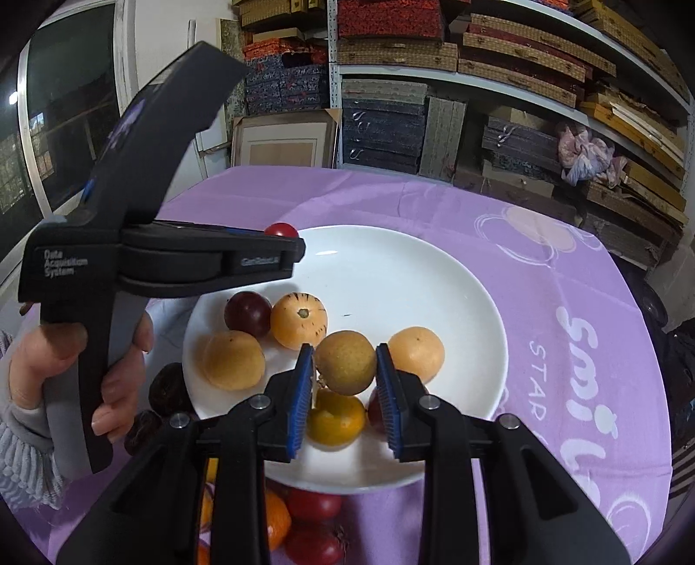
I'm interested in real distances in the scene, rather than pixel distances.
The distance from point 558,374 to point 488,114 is 1216 millimetres.
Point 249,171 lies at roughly 588 millimetres from the camera.
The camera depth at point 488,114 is 897 millimetres.
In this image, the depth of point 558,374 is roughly 182 millimetres.
